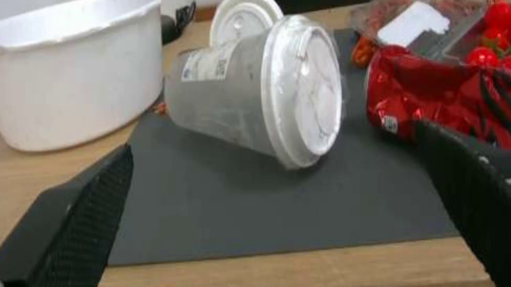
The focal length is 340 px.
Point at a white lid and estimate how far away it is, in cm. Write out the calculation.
Position in the image: (247, 13)
Edge pixels: (213, 21), (277, 3)
Size in the image = √((277 − 213)² + (21 − 3)²) = 66 px
True size ≈ 7.1 cm
Distance from the camera = focal length × true size ÷ size in the image = 340 × 7.1 ÷ 66 = 36.6 cm
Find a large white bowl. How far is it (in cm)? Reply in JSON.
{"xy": [65, 72], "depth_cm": 31.2}
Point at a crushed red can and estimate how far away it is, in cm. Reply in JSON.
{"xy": [493, 105], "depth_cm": 20.5}
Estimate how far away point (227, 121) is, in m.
0.264
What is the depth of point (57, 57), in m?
0.303
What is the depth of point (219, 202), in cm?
24.5
